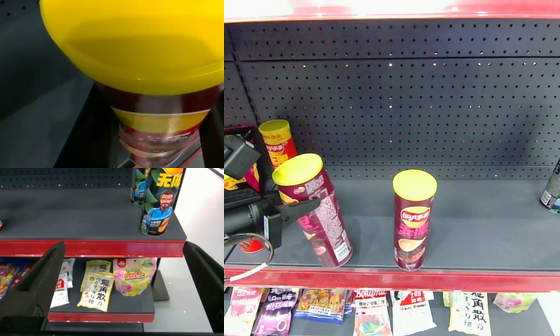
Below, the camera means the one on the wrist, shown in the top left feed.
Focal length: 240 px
[request] More than 9 cm between the camera and the surface at (180, 50)? Reply YES or NO.
[reply] NO.
[request] depth check: the surface at (1, 37) beyond the round lid at (159, 12)? Reply YES or NO.
[reply] YES.
[request] Depth reading at the surface at (15, 124)? Use centimeters. Just the number.
[reply] 32.6
[request] How far off is the round lid at (159, 12) from the surface at (15, 124)? Use centimeters. Just the number.
[reply] 30.9
[request] What depth would a depth sensor at the camera report for the surface at (165, 92)? Use centimeters. Just the number.
[reply] 5.4
[request] Depth order question: does the surface at (193, 125) come after the surface at (149, 12) going away from the camera? Reply YES or NO.
[reply] YES.
[request] how far away is the surface at (14, 63) from the camera in this shot
Use centimeters. Just the number.
[reply] 37.5
